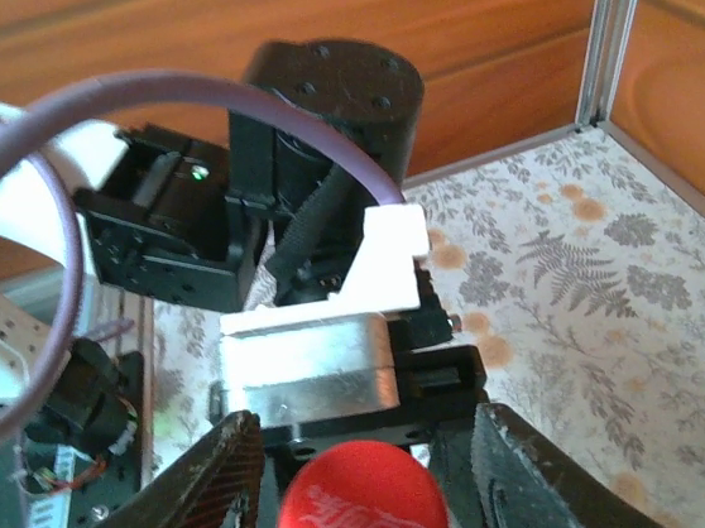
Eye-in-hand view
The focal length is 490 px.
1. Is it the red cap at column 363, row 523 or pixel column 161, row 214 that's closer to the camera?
red cap at column 363, row 523
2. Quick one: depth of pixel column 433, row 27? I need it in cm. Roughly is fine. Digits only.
64
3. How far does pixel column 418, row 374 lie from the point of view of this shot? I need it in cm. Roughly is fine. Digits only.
17
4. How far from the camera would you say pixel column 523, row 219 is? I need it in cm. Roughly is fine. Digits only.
65
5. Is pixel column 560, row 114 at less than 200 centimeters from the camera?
yes
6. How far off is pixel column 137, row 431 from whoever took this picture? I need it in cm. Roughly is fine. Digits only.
54
